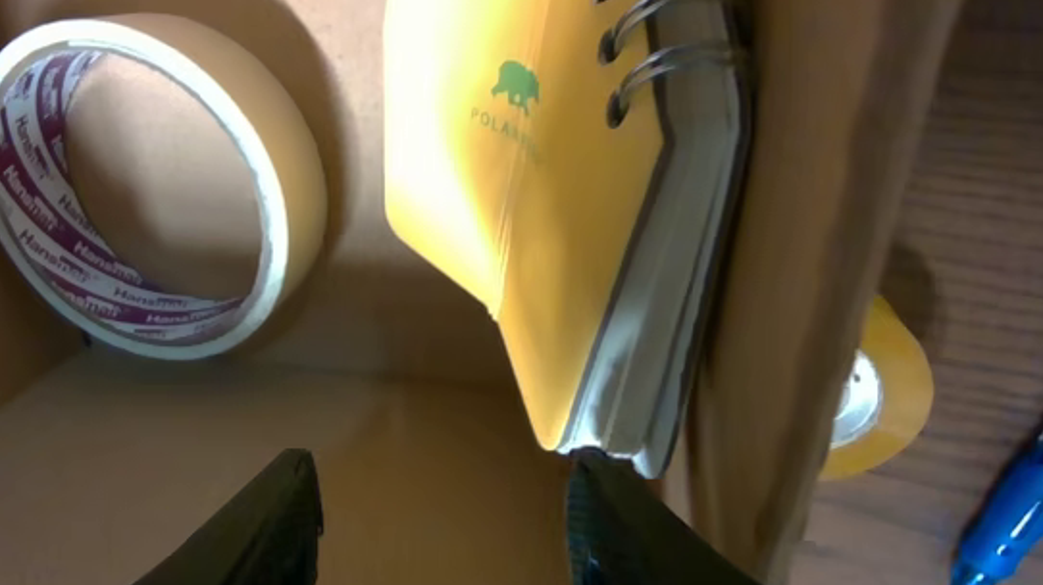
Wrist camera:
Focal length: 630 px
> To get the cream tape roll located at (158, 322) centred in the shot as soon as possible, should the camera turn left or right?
Left.
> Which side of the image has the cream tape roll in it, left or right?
Left.
